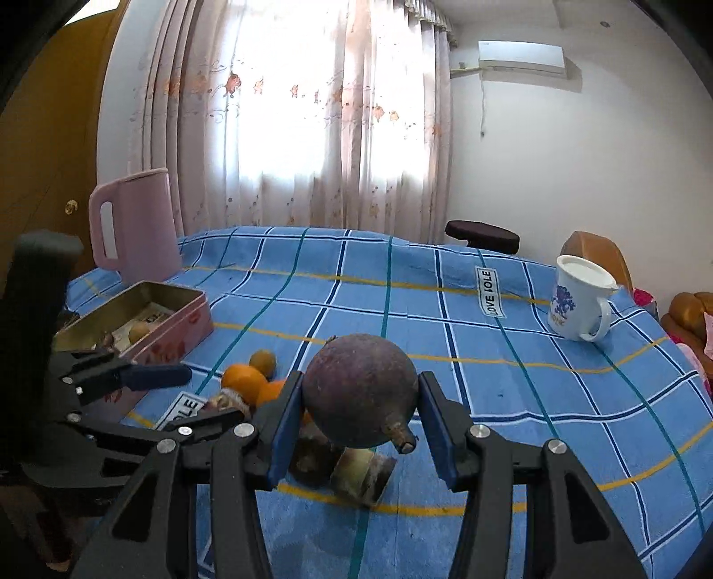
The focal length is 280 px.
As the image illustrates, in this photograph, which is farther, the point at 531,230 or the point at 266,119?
the point at 531,230

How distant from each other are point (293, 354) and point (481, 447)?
0.22 m

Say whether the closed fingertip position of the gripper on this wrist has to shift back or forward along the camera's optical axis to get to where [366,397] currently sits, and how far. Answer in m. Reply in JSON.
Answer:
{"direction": "back", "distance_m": 0.038}

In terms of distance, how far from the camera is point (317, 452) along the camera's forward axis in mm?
143

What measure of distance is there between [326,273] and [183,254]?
34.5cm

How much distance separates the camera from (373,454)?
0.14 meters

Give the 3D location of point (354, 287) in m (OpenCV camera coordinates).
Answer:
(-0.007, -0.027, 0.400)

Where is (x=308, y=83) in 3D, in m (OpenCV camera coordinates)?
(-0.260, -1.130, 1.024)

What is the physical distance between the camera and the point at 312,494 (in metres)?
0.14

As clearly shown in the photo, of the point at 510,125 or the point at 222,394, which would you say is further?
the point at 510,125

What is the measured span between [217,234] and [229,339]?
32.8 centimetres

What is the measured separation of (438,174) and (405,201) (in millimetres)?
492

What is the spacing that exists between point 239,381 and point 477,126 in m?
2.68

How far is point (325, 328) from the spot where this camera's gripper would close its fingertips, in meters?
0.18

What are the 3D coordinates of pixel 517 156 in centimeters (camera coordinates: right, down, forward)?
(135.5, -129.6, 180.4)

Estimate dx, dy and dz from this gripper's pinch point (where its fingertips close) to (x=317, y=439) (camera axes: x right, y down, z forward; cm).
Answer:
(-2.6, 4.2, 1.8)

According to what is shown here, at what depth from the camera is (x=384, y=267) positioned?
41.8 centimetres

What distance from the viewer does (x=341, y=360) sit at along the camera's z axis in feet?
0.32

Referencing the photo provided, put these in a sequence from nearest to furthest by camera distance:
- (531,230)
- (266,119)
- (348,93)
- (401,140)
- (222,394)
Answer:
(222,394)
(266,119)
(348,93)
(401,140)
(531,230)

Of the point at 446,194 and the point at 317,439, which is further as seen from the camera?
the point at 446,194

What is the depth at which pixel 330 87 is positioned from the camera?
1.10 m

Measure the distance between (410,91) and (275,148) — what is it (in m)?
1.24

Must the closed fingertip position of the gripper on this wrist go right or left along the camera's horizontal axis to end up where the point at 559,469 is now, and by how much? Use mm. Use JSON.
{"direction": "right", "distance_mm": 53}

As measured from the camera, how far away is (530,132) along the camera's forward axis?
1623mm

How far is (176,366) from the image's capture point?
0.549ft

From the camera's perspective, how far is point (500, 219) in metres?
2.11

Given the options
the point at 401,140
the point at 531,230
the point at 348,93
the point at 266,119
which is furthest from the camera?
the point at 531,230
